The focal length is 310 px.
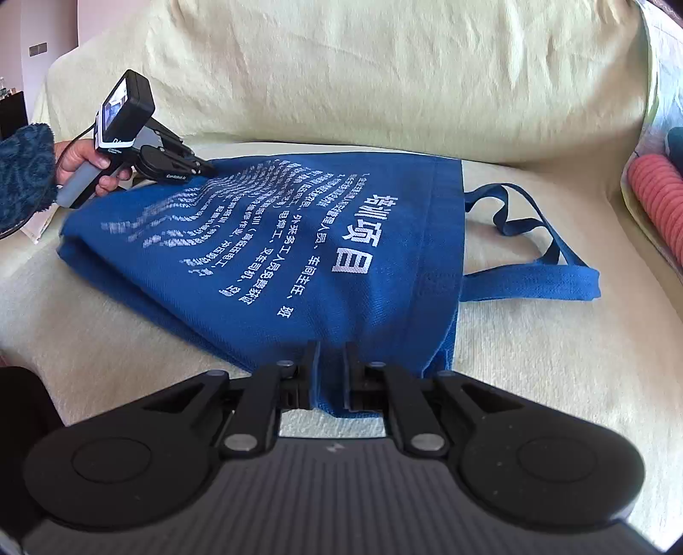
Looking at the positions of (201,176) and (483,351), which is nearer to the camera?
(483,351)

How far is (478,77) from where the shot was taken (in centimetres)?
44.1

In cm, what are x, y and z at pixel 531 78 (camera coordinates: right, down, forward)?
(35.4, -36.5, 41.4)

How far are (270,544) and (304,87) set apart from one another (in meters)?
0.631

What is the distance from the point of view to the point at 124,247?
207 mm

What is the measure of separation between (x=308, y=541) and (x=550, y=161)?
66.7cm

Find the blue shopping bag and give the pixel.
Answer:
[299, 239]

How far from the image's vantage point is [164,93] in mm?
592

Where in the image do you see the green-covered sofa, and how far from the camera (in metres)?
(384,85), 0.485 metres

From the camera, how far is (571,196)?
401 millimetres

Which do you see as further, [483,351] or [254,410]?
[483,351]

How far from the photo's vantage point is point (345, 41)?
0.454 metres

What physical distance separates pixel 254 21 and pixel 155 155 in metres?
0.376

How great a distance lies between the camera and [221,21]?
46.0 cm

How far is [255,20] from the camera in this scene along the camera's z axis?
0.451 metres

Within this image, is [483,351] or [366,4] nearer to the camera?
[483,351]

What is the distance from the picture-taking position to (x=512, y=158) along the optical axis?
0.504 m

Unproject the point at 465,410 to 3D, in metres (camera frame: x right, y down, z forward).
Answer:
(0.030, 0.030, 0.066)

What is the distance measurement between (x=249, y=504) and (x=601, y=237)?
1.466ft
